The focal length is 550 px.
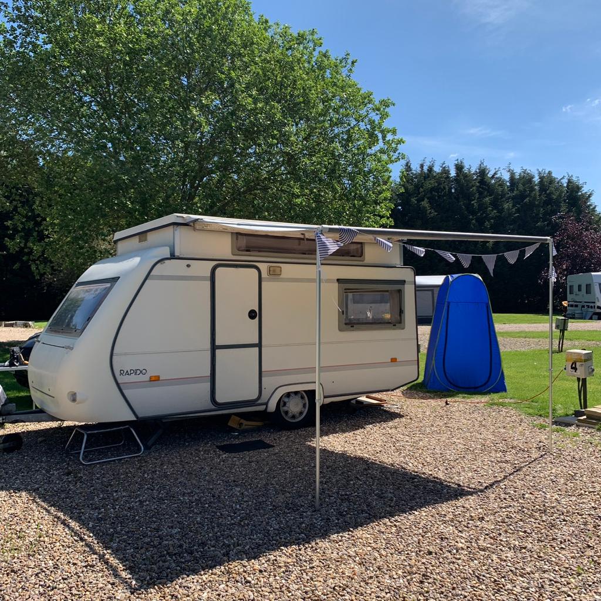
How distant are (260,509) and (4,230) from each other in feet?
91.3

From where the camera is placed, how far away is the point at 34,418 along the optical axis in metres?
5.95

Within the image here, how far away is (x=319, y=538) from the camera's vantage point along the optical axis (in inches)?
155

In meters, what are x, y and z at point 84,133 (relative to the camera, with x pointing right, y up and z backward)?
(-5.41, 4.19, -13.84)

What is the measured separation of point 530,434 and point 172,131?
418 inches

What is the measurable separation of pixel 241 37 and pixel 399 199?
79.8 ft

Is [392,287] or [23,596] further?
[392,287]

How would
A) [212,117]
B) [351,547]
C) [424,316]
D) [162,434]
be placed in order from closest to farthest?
1. [351,547]
2. [162,434]
3. [212,117]
4. [424,316]

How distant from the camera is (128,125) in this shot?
13.9 meters

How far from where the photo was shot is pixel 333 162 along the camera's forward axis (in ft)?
50.7

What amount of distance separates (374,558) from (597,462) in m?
3.23

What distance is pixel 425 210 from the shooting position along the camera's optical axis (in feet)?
121

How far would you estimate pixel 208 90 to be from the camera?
1479 cm

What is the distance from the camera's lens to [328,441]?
6.52m

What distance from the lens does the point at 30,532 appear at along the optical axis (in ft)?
13.4

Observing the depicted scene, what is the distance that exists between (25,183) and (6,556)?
15866mm

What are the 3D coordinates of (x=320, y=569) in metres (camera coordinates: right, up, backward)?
(0.12, -1.70, -3.49)

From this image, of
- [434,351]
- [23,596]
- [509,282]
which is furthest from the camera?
[509,282]

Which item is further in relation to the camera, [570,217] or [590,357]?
[570,217]

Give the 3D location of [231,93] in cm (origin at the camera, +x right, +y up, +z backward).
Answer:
(-182, 547, -1455)

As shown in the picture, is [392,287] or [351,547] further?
[392,287]

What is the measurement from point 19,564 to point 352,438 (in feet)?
13.0

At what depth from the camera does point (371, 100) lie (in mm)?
17031
